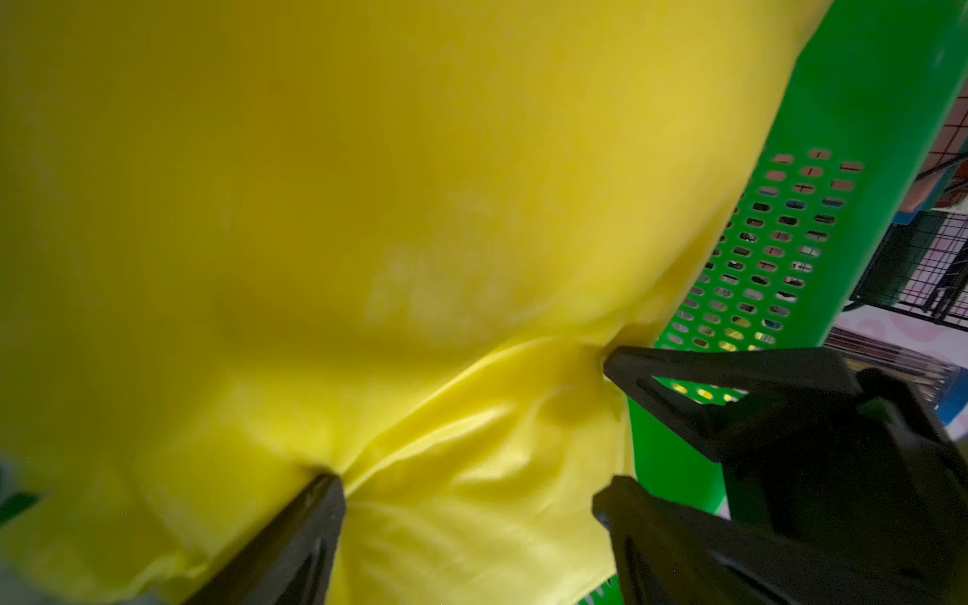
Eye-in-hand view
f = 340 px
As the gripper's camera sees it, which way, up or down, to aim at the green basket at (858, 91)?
Up
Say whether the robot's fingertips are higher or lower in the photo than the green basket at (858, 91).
Lower
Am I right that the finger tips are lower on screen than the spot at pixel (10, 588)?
No
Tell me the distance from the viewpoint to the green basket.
5.4in
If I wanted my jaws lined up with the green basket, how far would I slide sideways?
Right by 6.2in
